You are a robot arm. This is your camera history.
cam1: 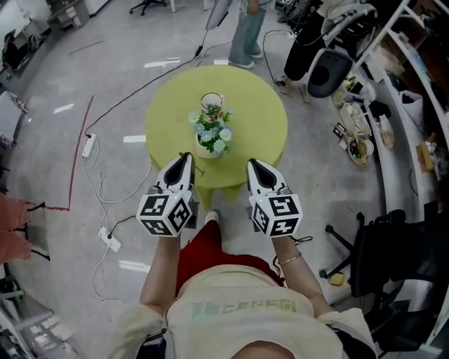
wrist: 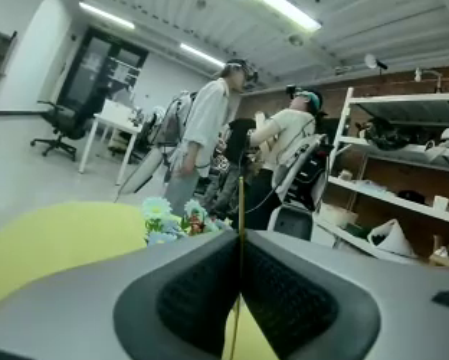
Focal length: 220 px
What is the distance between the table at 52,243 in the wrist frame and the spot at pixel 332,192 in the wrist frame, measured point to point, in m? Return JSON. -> {"estimate_m": 3.07}
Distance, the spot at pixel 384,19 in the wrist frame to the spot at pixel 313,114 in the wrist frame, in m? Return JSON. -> {"estimate_m": 2.02}
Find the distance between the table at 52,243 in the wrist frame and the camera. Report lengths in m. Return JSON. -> {"estimate_m": 0.40}
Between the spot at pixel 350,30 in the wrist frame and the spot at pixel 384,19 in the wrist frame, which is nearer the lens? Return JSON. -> {"estimate": "spot at pixel 384,19 in the wrist frame"}
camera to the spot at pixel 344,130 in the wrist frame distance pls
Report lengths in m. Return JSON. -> {"estimate_m": 2.23}
